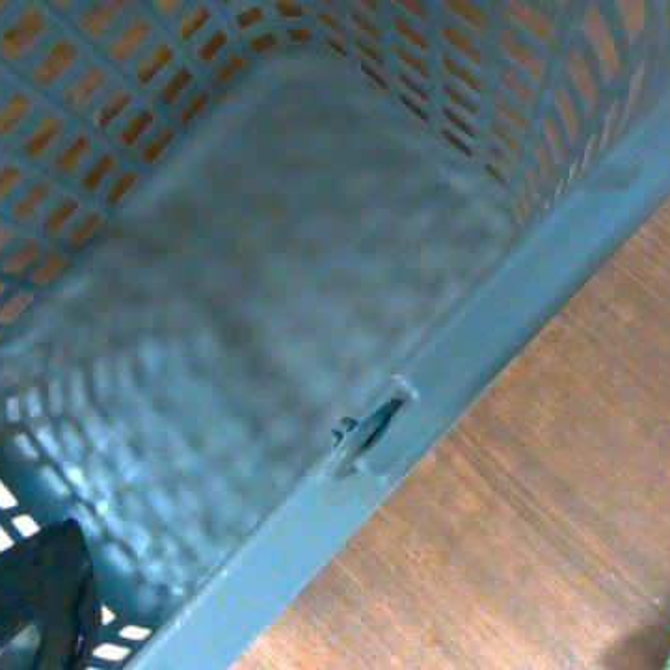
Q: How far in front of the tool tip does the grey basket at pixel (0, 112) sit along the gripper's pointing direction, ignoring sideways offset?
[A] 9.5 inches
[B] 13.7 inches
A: A
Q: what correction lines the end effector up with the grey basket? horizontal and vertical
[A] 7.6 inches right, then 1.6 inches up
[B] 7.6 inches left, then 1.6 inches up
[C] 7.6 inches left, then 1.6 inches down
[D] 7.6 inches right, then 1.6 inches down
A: B
